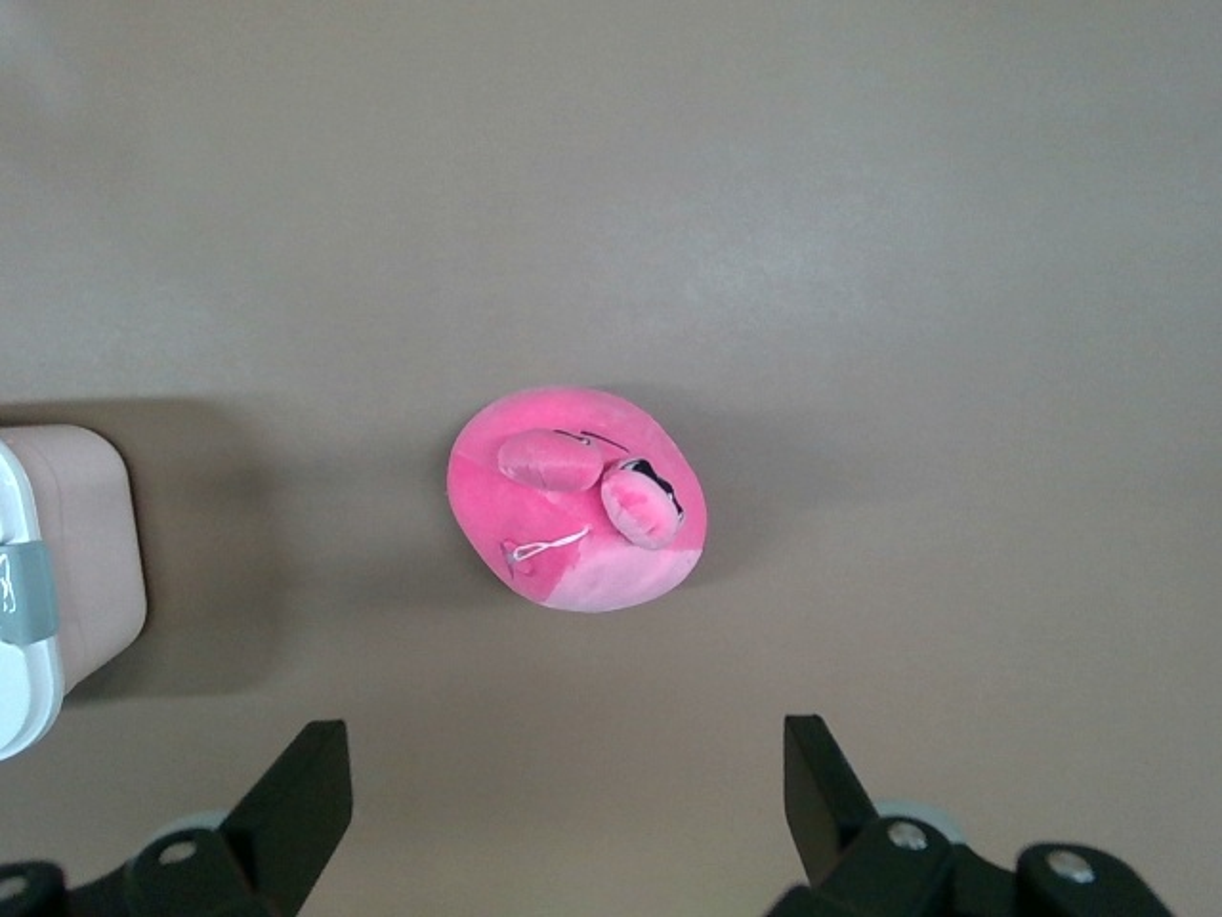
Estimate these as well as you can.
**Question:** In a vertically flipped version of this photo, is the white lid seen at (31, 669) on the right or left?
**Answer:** left

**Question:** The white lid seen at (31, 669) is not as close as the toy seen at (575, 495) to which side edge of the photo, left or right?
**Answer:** right

